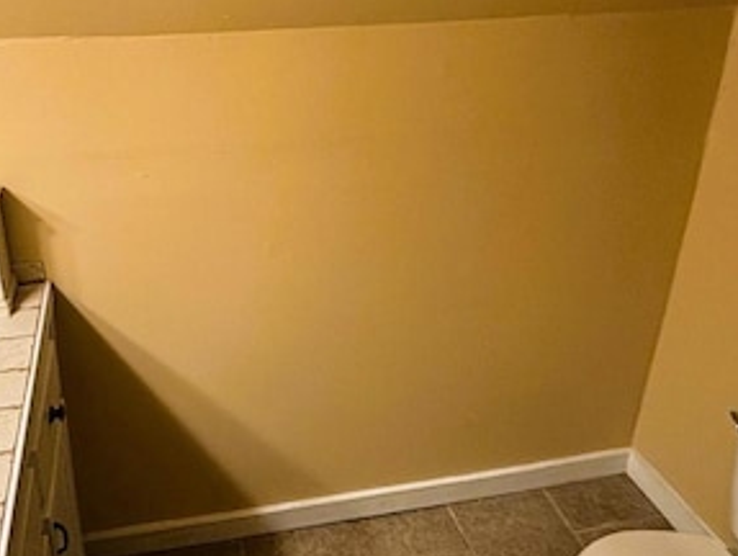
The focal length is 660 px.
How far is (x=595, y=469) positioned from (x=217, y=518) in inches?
46.8

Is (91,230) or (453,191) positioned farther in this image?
(453,191)

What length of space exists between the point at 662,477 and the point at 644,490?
0.10 m

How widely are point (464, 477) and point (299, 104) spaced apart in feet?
4.26

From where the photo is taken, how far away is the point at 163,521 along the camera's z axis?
6.29 feet

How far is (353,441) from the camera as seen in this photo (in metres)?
2.00

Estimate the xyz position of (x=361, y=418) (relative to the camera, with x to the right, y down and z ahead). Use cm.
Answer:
(-5, 37, 196)

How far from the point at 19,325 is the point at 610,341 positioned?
5.29ft

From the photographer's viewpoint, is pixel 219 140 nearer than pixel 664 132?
Yes

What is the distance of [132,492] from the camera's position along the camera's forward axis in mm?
1840

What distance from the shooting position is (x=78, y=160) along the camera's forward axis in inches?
52.7

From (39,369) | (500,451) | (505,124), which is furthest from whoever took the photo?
(500,451)

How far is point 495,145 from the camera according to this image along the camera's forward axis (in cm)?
166

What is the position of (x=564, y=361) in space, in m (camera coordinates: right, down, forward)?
(0.53, 0.21, 2.09)

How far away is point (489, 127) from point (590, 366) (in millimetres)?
857

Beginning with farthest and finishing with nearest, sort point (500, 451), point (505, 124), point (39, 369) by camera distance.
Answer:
point (500, 451), point (505, 124), point (39, 369)

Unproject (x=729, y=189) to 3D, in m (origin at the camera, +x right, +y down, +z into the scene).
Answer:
(0.87, -0.25, 1.82)

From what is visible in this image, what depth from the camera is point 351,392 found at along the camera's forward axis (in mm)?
1906

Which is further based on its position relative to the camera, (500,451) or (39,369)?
(500,451)

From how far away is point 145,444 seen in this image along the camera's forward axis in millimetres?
1774

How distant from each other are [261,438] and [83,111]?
103cm

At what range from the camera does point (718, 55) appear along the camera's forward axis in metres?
1.72

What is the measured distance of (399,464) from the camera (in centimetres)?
210
